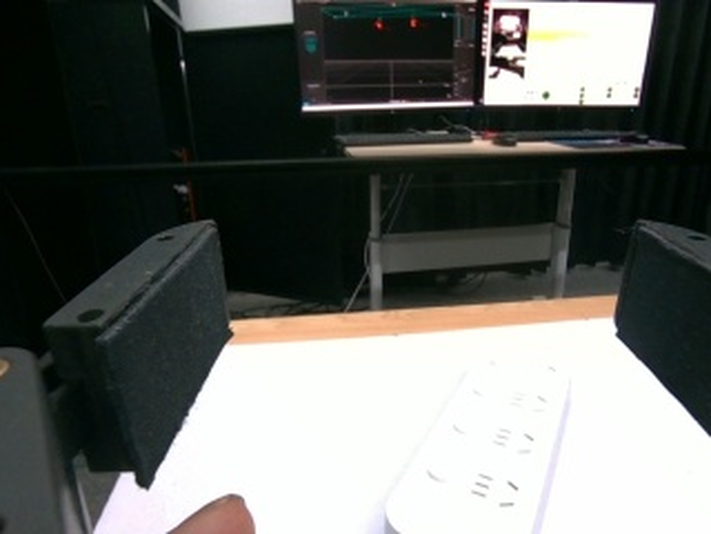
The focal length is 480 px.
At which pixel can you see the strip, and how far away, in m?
(487, 457), 0.269 m

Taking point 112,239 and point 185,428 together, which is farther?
point 112,239

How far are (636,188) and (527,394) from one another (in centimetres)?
259.0

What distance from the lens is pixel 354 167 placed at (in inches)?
45.47

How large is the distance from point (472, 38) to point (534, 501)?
1777 millimetres

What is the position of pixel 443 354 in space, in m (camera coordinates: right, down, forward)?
(0.082, 0.081, 0.442)

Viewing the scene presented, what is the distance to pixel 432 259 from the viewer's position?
1.938 metres

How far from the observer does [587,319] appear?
0.504m

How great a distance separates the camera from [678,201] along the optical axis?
97.07 inches

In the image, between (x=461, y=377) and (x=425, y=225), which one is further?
(x=425, y=225)

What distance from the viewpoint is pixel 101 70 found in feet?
4.516

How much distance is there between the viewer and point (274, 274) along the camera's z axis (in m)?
2.220

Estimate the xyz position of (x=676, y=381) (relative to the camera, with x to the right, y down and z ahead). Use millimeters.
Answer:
(60, 22, 86)

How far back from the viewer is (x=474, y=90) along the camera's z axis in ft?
5.804

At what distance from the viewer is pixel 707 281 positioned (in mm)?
79

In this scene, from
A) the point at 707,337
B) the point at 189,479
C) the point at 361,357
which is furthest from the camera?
the point at 361,357

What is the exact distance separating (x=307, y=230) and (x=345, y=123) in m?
0.491

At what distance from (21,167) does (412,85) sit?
1.207 meters
